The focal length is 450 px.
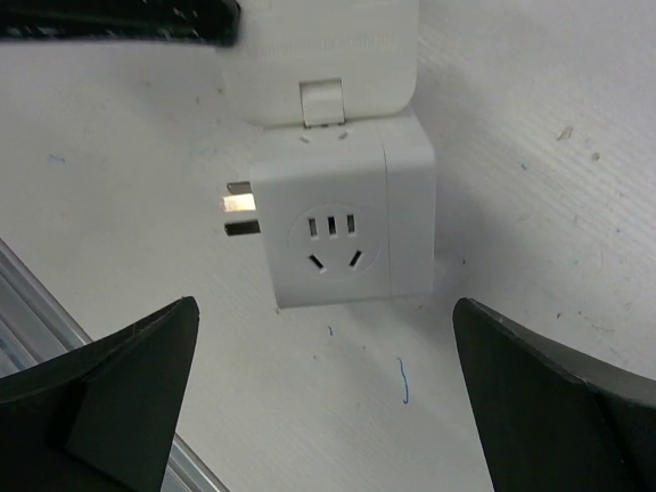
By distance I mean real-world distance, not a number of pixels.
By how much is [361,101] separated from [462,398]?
145 mm

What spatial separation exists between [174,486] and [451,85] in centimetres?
28.4

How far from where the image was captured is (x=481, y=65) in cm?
19.4

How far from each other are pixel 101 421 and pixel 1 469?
2.6 cm

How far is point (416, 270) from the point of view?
0.153 metres

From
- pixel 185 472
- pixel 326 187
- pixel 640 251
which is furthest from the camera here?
pixel 185 472

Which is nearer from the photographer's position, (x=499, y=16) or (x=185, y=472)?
(x=499, y=16)

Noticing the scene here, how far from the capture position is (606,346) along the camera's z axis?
187 mm

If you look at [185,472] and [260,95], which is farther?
[185,472]

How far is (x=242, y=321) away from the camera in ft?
0.828

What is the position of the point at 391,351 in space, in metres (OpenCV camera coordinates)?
(0.031, 0.052, 0.222)

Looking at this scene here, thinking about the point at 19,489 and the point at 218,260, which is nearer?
the point at 19,489

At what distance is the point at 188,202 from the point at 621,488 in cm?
23.7

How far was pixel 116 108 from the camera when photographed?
0.269 meters

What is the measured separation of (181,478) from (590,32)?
32.1 centimetres

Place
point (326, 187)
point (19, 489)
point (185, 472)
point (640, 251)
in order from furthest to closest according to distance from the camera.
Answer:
point (185, 472) → point (640, 251) → point (326, 187) → point (19, 489)

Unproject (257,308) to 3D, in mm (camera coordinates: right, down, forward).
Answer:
(-39, 34, 248)

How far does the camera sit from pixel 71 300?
30.2 cm

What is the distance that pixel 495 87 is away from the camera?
0.631 ft

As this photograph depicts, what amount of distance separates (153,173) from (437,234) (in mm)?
168

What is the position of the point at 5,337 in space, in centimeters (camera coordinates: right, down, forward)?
(-23.9, 6.8, 32.6)

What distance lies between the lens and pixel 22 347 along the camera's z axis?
12.64 inches

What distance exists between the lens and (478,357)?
124mm
